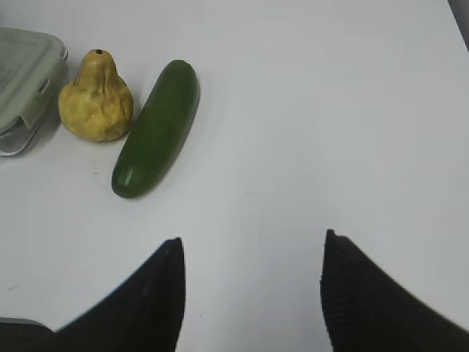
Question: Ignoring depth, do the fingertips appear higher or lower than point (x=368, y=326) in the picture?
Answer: higher

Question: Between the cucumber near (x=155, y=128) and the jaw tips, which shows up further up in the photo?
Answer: the cucumber near (x=155, y=128)

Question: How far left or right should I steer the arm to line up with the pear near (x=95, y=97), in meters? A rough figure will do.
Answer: left by 0.14 m

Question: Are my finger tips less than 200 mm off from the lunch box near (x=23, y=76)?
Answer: no

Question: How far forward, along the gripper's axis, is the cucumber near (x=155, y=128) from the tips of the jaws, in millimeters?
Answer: 273 mm

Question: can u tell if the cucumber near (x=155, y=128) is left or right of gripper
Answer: left

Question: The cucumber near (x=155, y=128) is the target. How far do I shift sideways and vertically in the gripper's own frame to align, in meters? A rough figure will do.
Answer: left by 0.09 m, down by 0.04 m

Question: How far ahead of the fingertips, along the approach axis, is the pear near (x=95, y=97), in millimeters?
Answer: 277 mm

